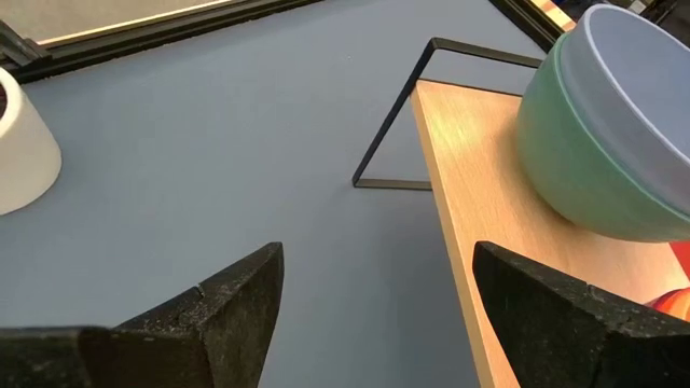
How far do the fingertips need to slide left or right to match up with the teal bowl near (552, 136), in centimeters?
10.5 cm to the right
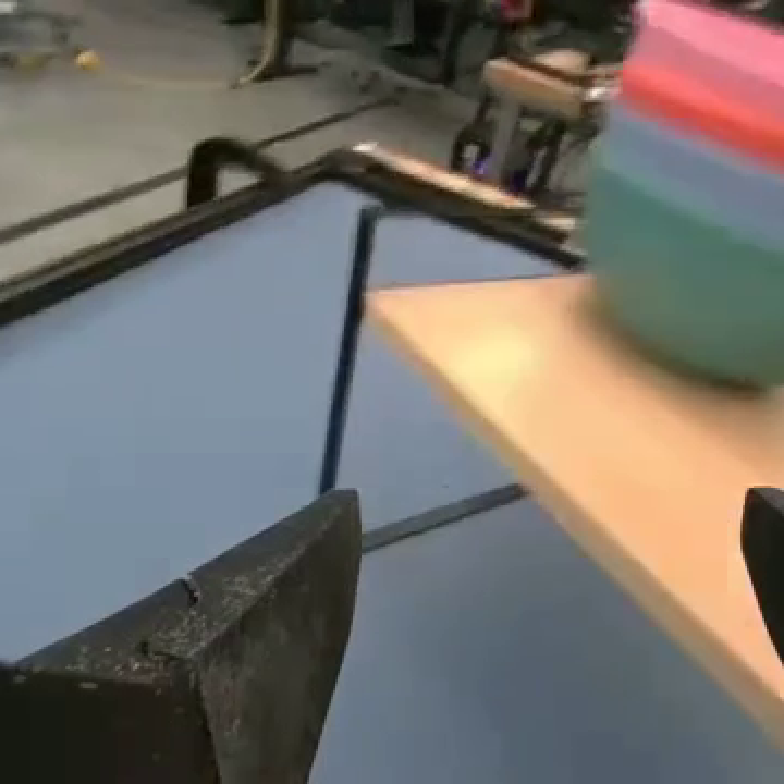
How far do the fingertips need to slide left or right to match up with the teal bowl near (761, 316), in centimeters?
8.5 cm to the right
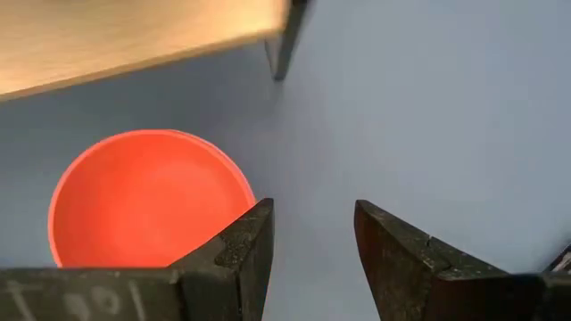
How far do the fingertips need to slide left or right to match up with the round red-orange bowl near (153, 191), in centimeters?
14.7 cm to the left
